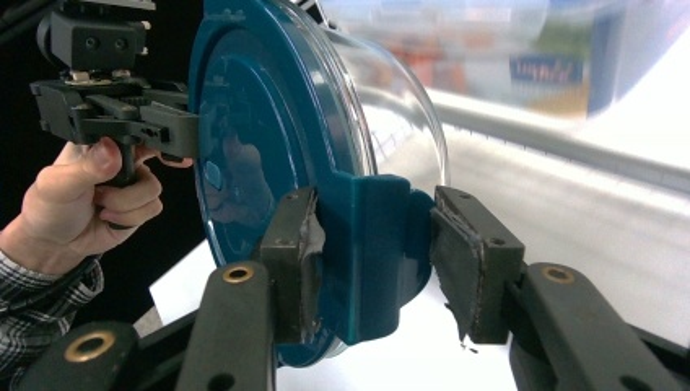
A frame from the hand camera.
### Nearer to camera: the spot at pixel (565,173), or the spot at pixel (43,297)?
the spot at pixel (43,297)

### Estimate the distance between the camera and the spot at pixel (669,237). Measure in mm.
289 mm

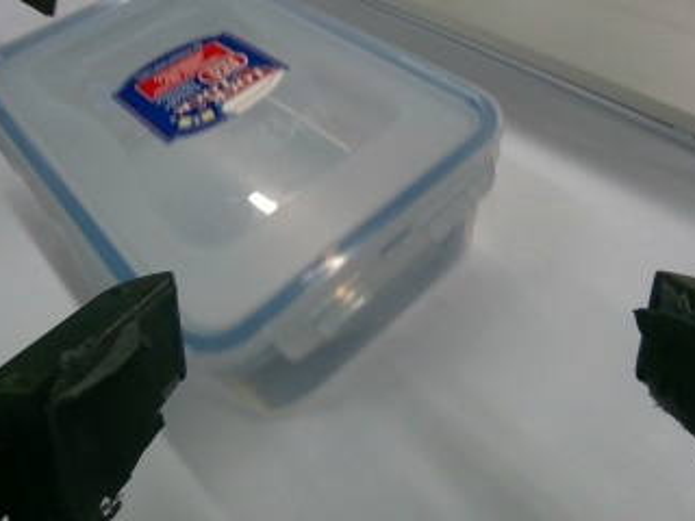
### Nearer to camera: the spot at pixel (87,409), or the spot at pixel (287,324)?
the spot at pixel (87,409)

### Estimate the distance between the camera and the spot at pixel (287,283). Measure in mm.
125 mm

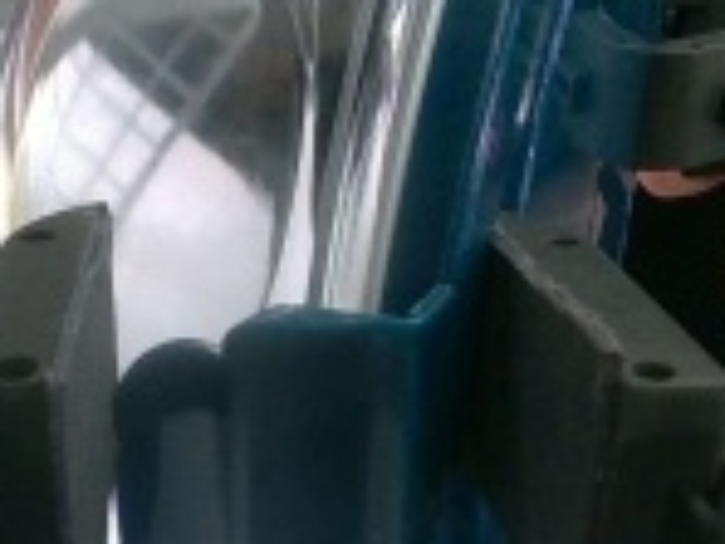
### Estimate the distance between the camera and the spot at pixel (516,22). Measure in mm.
108 mm

